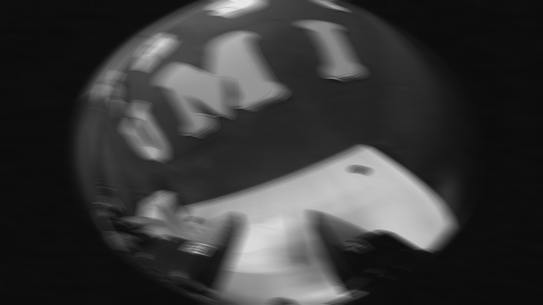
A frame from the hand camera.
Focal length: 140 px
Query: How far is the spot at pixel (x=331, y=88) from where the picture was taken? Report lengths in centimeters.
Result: 36.4 centimeters
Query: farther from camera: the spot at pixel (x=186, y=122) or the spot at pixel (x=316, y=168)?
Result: The spot at pixel (x=316, y=168)
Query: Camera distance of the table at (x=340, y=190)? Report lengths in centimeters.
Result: 42.7 centimeters
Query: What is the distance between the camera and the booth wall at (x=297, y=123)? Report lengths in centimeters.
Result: 43.9 centimeters
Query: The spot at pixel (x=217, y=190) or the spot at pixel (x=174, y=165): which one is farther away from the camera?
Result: The spot at pixel (x=217, y=190)
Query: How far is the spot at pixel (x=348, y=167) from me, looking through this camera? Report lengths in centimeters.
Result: 50.0 centimeters
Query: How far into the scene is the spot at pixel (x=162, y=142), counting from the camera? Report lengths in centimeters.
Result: 43.2 centimeters
